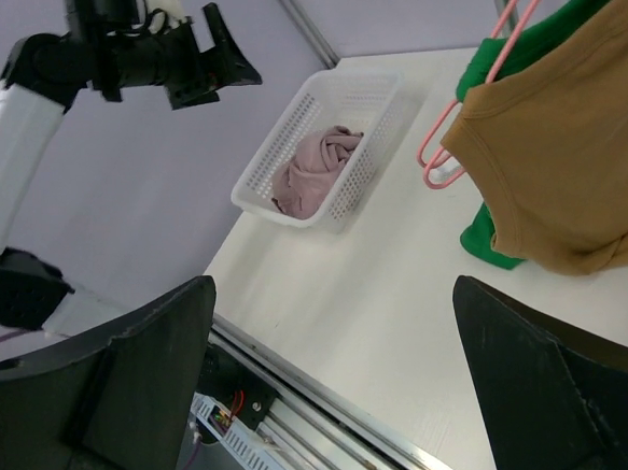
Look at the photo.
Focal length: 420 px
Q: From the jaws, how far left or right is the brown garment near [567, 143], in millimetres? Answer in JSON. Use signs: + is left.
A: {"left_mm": -191}
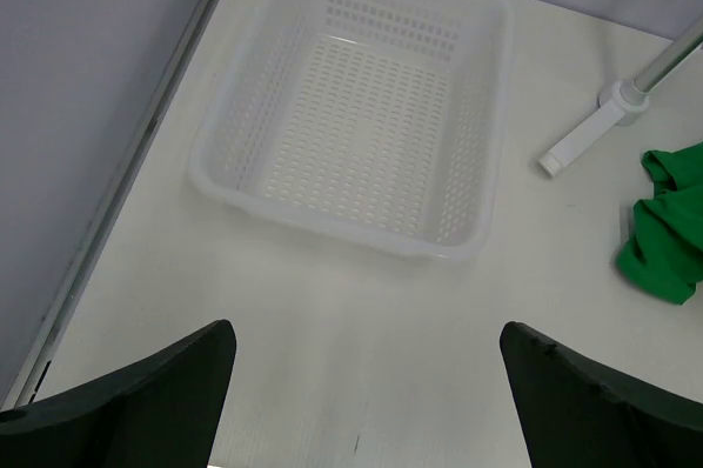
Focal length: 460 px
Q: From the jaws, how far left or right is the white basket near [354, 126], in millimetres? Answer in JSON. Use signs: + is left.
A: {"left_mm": 29}
